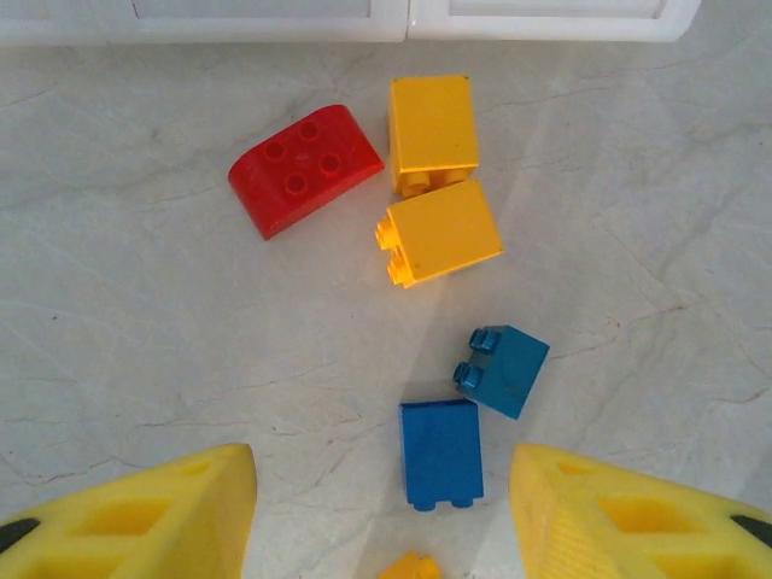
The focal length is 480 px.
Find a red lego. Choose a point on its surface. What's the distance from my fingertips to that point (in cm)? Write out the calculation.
Where the fingertips would meet: at (383, 470), depth ≈ 9.3 cm
Red lego: at (322, 156), depth ≈ 19.2 cm
Ahead = object depth - fingertip depth = 19.2 - 9.3 = 9.9 cm
Right of the fingertips ≈ -2.4 cm
Down from the fingertips ≈ -9.0 cm
Total distance = sqrt(ahead^2 + right^2 + down^2) = sqrt(9.9^2 + (-2.4)^2 + (-9.0)^2) = 13.6 cm
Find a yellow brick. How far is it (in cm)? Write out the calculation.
Location: (432, 138)
Edges: (390, 139), (474, 130)
Apparent size = sqrt((474 - 390)^2 + (139 - 130)^2) = 84 px
Physical size ≈ 3.4 cm
Distance from the camera = focal length * physical size / apparent size = 480 * 3.4 / 84 = 19.4 cm
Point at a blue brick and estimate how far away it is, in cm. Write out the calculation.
Location: (440, 431)
Edges: (437, 402), (445, 499)
Apparent size = sqrt((445 - 437)^2 + (499 - 402)^2) = 97 px
Physical size ≈ 3.9 cm
Distance from the camera = focal length * physical size / apparent size = 480 * 3.9 / 97 = 19.3 cm
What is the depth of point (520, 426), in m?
0.211
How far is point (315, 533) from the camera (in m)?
0.202
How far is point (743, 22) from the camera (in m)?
0.235
